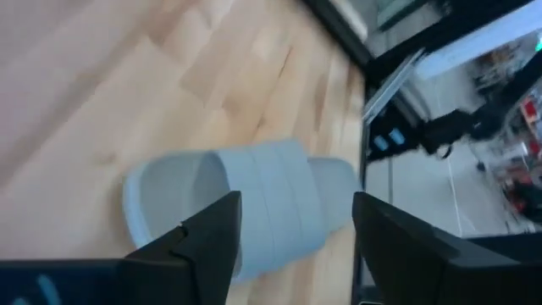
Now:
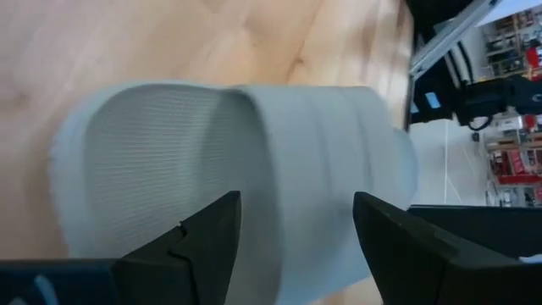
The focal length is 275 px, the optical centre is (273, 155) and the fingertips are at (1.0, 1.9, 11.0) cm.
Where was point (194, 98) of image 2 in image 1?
[189, 160]
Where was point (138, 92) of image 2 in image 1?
[161, 160]
